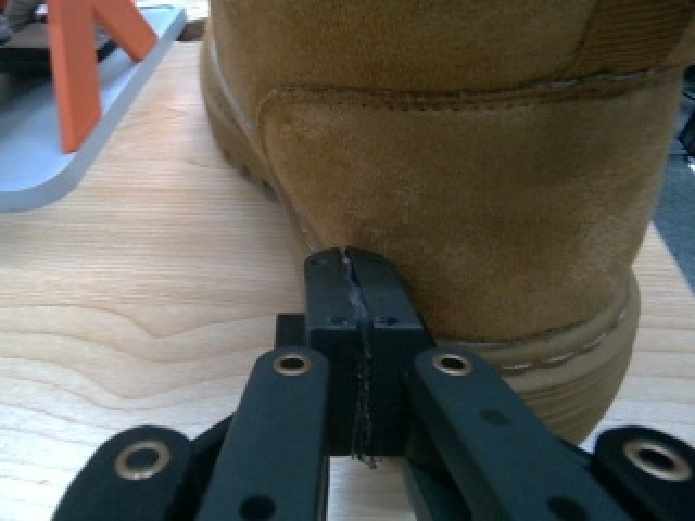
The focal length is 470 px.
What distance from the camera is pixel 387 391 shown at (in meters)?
0.080

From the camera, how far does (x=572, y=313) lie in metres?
0.114

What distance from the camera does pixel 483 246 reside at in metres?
0.107

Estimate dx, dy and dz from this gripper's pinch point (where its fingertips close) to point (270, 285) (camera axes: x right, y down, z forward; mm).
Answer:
(-29, 2, 72)

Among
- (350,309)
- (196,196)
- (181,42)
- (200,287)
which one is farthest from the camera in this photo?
(181,42)

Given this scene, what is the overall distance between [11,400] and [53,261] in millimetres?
68

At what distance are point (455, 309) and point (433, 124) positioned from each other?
36 millimetres

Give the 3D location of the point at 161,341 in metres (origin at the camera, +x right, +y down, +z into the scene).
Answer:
(-0.069, 0.030, 0.168)

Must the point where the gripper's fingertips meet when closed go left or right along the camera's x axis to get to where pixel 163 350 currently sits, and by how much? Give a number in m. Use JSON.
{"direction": "left", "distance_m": 0.064}

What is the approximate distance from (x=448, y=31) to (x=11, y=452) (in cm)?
17.0

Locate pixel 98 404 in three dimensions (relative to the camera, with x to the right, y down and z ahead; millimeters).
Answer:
(-84, 49, 151)

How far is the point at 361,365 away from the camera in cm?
8.0

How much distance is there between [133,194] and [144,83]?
122 mm

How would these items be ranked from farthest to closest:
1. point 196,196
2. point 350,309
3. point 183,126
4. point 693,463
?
1. point 183,126
2. point 196,196
3. point 350,309
4. point 693,463

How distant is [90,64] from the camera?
0.245 meters

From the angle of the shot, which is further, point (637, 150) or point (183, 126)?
point (183, 126)

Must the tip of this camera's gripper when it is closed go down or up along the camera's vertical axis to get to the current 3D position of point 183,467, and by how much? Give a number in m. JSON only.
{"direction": "down", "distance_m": 0.016}

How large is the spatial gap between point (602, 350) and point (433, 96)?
0.208 ft

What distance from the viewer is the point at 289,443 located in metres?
0.056

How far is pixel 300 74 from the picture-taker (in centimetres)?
9.6

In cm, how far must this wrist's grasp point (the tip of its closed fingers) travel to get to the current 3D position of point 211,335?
7.7

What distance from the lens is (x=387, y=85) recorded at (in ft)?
0.298

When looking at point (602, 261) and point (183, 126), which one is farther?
point (183, 126)

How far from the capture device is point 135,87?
29.7cm

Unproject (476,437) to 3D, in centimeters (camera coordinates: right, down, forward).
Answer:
(1.5, 2.1, 5.9)
